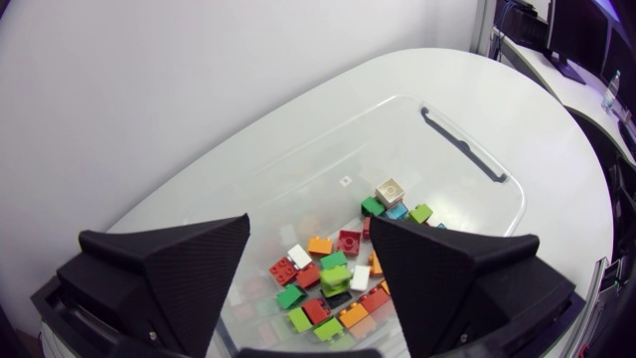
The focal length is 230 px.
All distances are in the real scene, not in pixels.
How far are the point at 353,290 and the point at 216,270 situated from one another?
0.246 m

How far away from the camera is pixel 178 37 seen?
1.031 ft

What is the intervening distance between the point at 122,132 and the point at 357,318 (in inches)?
20.36

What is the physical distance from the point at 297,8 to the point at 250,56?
0.500 feet

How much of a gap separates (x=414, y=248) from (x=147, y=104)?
47.4cm

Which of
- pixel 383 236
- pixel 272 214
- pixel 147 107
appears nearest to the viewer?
pixel 383 236

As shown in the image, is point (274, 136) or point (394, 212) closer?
point (394, 212)

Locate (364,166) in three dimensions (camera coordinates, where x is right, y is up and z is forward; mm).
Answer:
(68, -5, 270)

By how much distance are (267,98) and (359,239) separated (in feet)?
1.277

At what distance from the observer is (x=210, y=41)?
0.359m

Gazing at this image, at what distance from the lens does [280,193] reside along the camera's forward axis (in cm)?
22.7

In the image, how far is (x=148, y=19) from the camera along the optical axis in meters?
0.255

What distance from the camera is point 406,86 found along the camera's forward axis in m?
0.522

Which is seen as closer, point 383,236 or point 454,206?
point 383,236

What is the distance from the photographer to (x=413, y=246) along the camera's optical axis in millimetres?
66

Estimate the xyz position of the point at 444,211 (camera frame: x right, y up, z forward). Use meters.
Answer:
(0.184, -0.066, 0.261)

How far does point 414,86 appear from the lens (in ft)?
1.707

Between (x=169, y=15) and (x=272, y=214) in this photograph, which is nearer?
(x=272, y=214)

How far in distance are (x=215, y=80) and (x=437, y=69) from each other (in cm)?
61.1

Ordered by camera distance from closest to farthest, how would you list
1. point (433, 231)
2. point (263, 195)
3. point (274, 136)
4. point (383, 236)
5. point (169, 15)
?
point (433, 231) < point (383, 236) < point (263, 195) < point (169, 15) < point (274, 136)

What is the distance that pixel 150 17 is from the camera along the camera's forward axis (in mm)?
256

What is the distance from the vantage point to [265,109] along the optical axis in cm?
54.7

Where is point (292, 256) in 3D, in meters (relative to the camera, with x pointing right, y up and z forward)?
(-0.022, -0.127, 0.286)
